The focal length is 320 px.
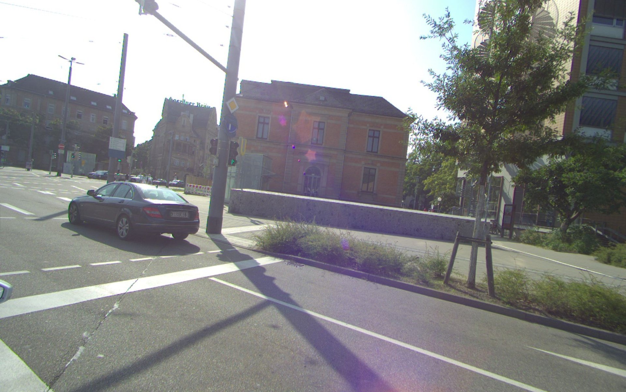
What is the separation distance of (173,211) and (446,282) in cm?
649

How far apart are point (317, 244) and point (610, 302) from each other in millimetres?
5876

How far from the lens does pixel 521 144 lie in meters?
5.90

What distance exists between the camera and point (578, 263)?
14626mm

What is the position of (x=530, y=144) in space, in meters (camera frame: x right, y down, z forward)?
(3.98, -1.06, 5.94)

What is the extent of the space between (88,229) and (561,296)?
1135cm

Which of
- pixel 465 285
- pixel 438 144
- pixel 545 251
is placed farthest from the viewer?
pixel 545 251

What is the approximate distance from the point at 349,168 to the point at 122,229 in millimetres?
29175

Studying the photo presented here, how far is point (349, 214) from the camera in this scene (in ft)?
58.4

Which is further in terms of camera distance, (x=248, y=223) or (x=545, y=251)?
(x=545, y=251)

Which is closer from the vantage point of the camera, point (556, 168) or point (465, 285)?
point (465, 285)

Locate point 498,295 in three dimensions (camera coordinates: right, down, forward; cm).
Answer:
(383, 181, 668)

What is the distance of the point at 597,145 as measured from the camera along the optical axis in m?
5.70

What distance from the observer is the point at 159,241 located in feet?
28.0

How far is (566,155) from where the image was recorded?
611cm

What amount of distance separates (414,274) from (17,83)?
9286cm

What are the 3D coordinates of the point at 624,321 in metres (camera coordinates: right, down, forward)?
(5.15, 1.86, 5.34)

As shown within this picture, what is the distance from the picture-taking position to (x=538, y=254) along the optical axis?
661 inches

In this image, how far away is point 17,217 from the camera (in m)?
9.37

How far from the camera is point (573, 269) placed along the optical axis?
11982mm

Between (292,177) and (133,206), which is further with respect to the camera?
(292,177)

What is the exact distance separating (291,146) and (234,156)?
2406 centimetres

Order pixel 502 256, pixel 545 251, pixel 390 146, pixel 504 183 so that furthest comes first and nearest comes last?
pixel 390 146 → pixel 504 183 → pixel 545 251 → pixel 502 256
